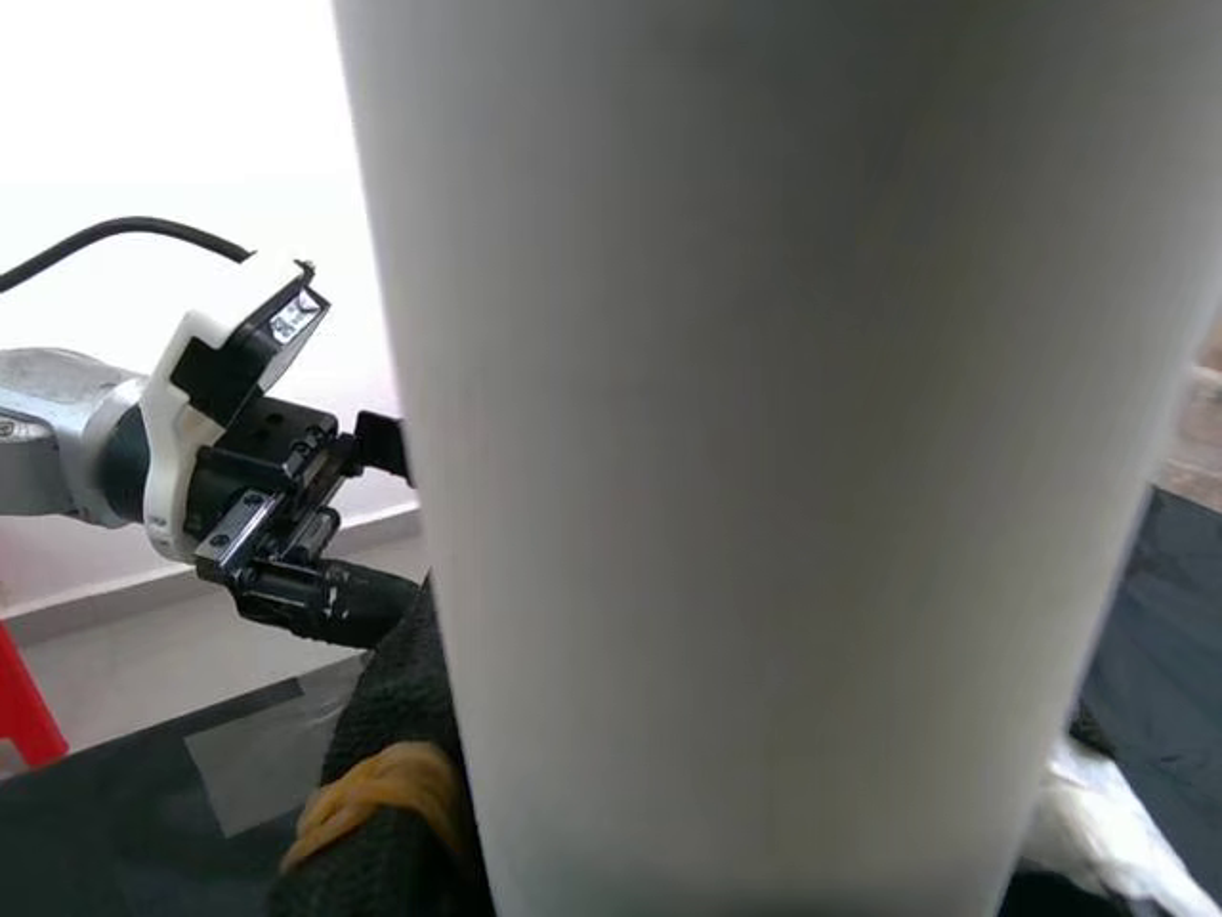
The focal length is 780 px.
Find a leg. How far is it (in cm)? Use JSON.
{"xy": [766, 461], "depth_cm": 4.8}
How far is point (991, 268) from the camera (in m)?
0.044
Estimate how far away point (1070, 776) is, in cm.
6.8
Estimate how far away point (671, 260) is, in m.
0.045
